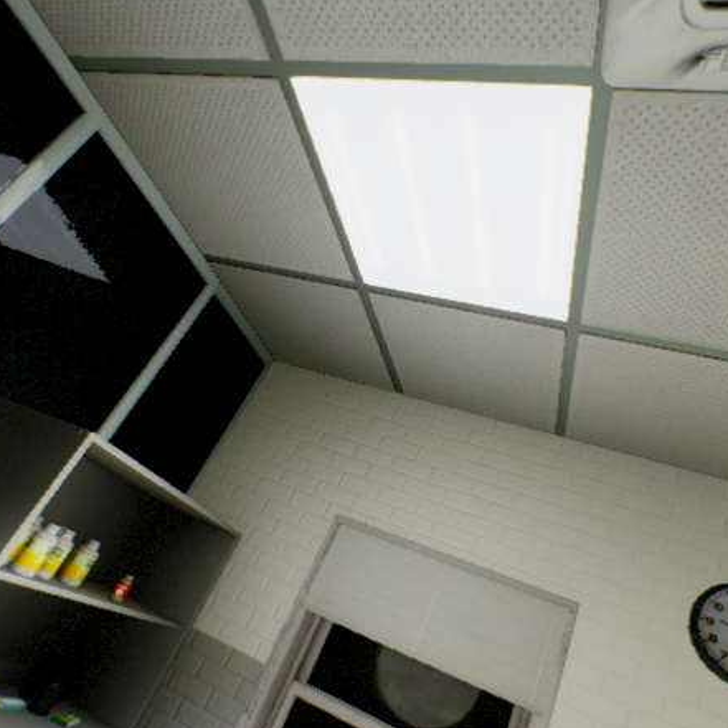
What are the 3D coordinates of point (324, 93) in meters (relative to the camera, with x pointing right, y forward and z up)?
(-0.12, 1.80, 0.86)

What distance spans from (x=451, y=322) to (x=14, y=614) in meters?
2.37

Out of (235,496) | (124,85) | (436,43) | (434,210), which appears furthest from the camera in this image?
(235,496)

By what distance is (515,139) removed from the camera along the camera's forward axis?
5.28 ft

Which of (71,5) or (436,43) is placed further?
(71,5)

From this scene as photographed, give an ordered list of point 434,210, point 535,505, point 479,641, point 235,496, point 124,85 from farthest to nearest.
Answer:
1. point 235,496
2. point 535,505
3. point 479,641
4. point 124,85
5. point 434,210

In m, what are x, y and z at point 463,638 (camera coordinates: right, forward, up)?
(0.48, 2.40, -1.32)

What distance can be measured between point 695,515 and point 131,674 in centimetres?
292

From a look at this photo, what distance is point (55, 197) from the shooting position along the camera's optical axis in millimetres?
2322

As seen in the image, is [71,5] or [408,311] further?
[408,311]

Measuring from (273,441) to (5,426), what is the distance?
1.56 meters

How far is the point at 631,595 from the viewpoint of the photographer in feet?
7.75

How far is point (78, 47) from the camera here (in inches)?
84.6

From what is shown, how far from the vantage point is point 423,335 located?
8.82 ft

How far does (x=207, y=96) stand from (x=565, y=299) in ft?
5.00

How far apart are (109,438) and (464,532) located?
1.88 metres

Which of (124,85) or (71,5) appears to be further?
(124,85)

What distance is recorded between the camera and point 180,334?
9.86 ft

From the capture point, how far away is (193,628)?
9.31 ft

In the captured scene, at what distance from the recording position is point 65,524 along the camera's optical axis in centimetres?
254

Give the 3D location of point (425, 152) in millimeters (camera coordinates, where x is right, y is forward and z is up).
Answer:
(211, 1800, 690)

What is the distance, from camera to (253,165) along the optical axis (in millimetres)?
2236

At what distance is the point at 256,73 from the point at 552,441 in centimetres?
226
